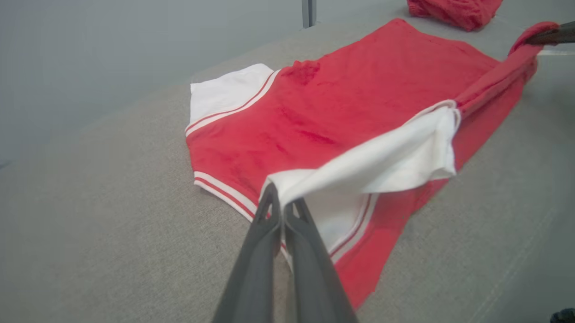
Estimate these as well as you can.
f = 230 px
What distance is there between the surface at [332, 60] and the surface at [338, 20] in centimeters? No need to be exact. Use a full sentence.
The surface at [338, 20] lies at a distance from the surface at [332, 60] of about 22 centimeters.
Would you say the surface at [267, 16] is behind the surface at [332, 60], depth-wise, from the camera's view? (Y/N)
Y
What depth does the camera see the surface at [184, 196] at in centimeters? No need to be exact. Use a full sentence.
In this image, the depth of the surface at [184, 196] is roughly 21 centimeters.
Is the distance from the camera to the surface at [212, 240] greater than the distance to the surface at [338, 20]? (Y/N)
N
